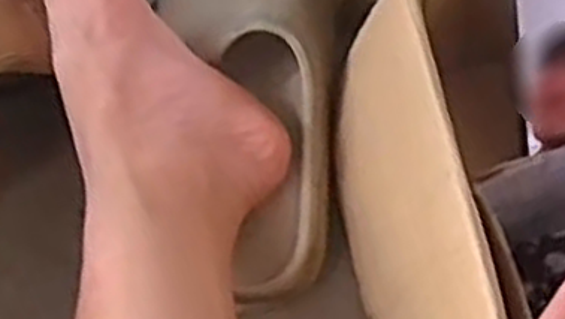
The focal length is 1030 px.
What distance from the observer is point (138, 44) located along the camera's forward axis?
541mm

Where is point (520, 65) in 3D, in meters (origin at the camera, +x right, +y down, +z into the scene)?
(0.133, -0.052, 0.566)

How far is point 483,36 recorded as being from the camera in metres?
0.569

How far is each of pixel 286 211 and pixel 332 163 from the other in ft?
0.130

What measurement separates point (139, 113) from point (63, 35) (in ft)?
0.193

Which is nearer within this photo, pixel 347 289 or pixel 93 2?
pixel 93 2

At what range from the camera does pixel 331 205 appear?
59.3cm

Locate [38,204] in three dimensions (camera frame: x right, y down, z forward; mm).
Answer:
(-153, 28, 661)

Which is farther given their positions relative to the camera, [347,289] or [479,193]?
[347,289]

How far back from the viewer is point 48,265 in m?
0.632

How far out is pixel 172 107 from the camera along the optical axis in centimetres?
54.0

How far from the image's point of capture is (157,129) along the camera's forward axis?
53.2cm

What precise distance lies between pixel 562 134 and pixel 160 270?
0.249 meters

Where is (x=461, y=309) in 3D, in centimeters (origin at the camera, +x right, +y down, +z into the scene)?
(8.2, 6.8, 47.1)

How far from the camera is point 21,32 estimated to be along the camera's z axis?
586mm

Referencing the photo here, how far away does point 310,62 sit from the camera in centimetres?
58.4

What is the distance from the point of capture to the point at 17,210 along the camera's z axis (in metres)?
0.654

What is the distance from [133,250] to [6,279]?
0.513 ft

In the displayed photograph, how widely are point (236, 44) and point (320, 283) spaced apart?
0.146 m

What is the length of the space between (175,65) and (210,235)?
0.305 feet
